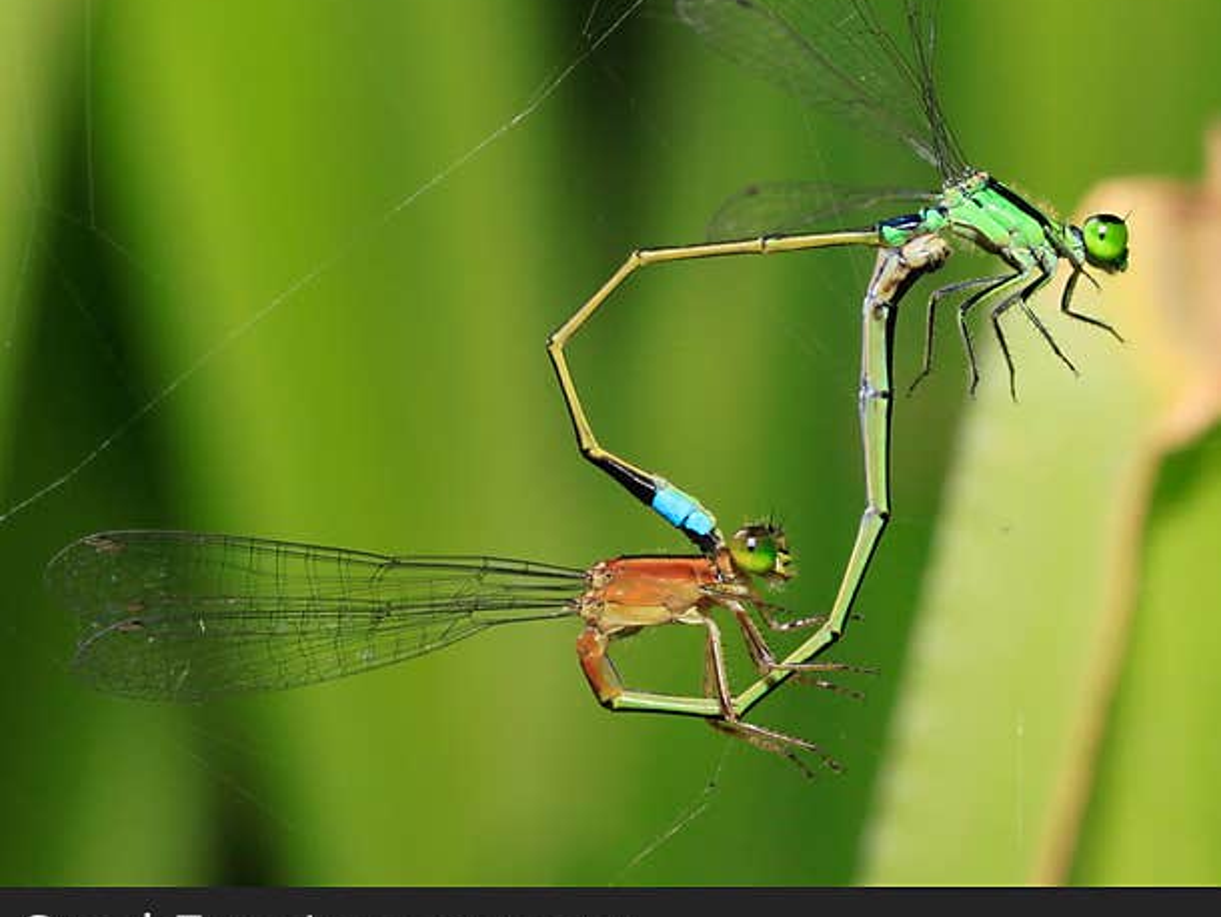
How far are the point at (1081, 69) and the mating damselfly pair located at (449, 601) from each other, in metres?
Answer:
0.026 metres
what is distance of the damselfly located at (401, 615) to the camera
(in metres)
Answer:
0.073 metres
If you measured straight from the damselfly located at (401, 615) to the point at (963, 149) with a ruler, what would you get, in metres?
Answer:
0.023 metres
At what distance from the camera does the mating damselfly pair located at (449, 601) appear, in metres?
Answer:
0.074 metres
I'd like the distance from the camera to the point at (65, 119). (in metres)
Answer:
0.071 metres
Range to the point at (963, 149), in metres?
Answer:
0.075 metres
Work out how far the point at (21, 675) is from the camera's viewpoint. (in metres)
Answer:
0.075 metres
